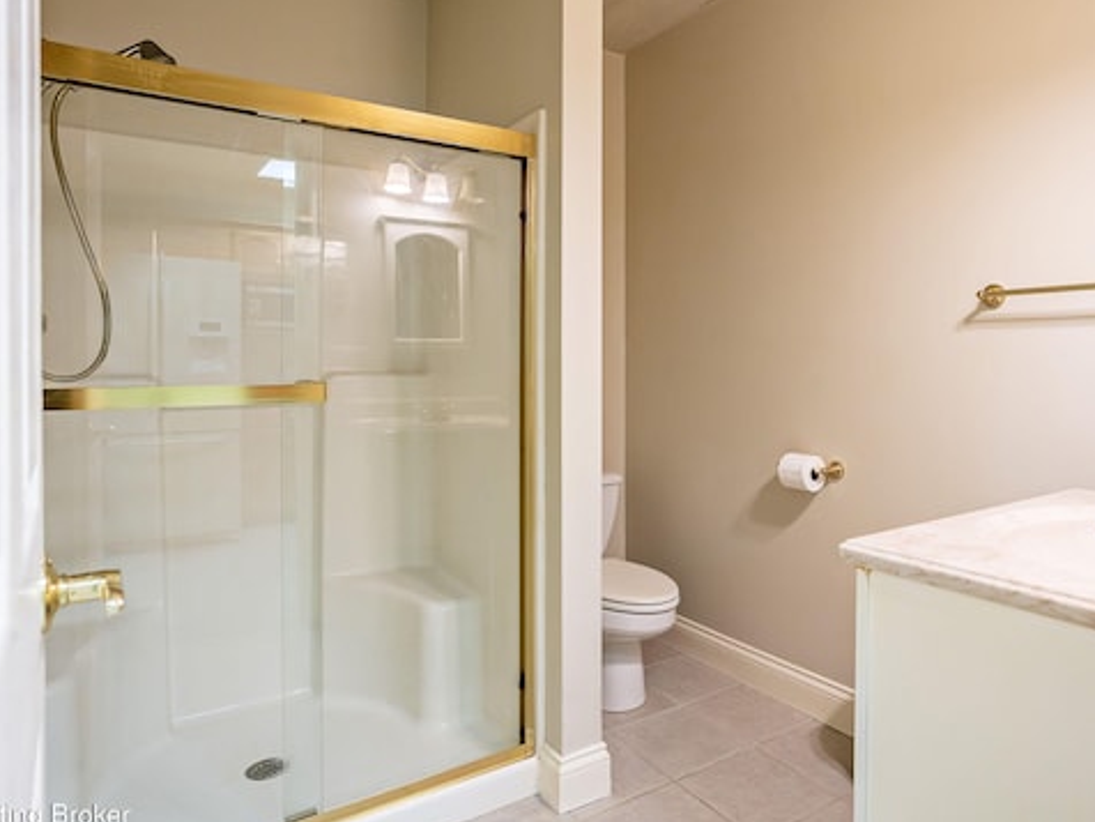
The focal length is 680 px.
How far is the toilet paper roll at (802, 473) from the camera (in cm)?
223.6
